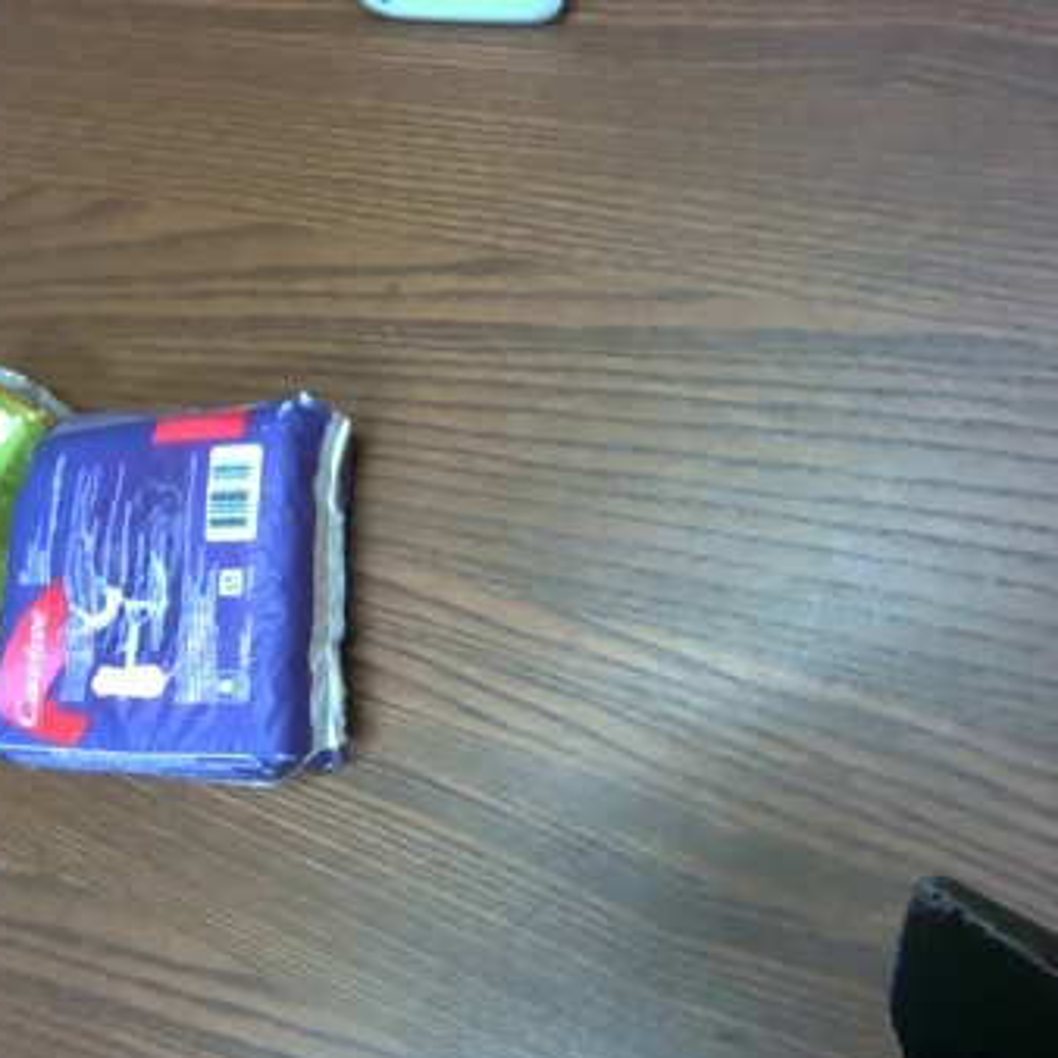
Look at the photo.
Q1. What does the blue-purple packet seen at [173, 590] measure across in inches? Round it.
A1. 5 in

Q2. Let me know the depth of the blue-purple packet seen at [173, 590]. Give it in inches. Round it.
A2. 13 in

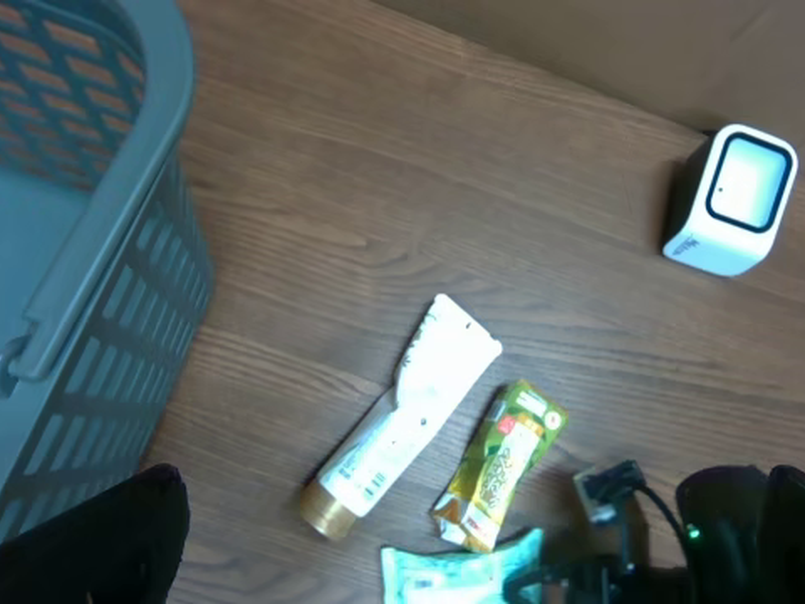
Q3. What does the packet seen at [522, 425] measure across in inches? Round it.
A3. 2 in

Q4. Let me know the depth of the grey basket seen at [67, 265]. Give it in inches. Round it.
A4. 8 in

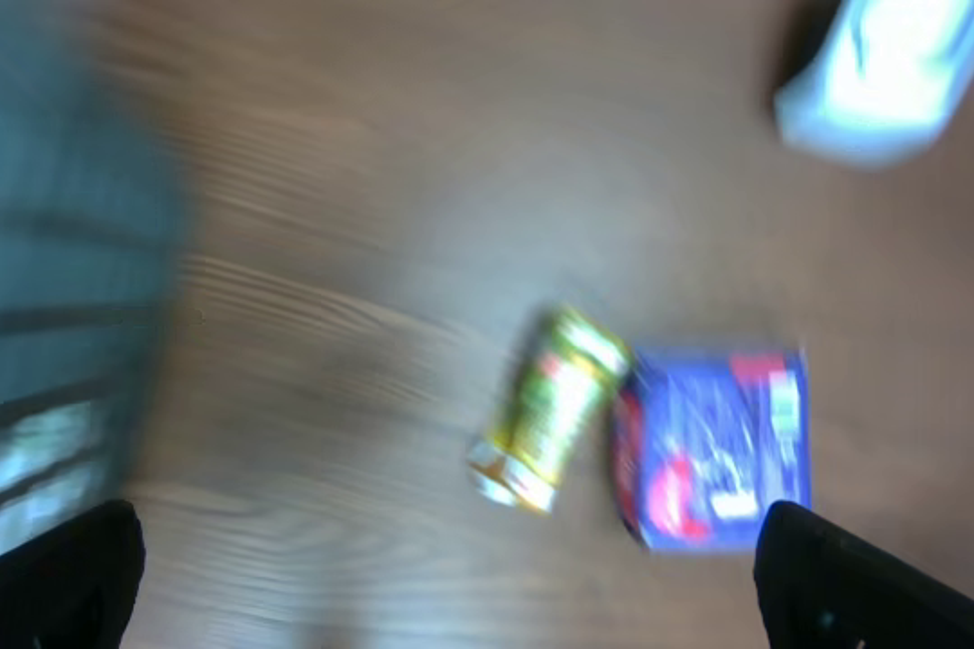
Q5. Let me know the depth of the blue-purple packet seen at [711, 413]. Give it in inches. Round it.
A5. 15 in

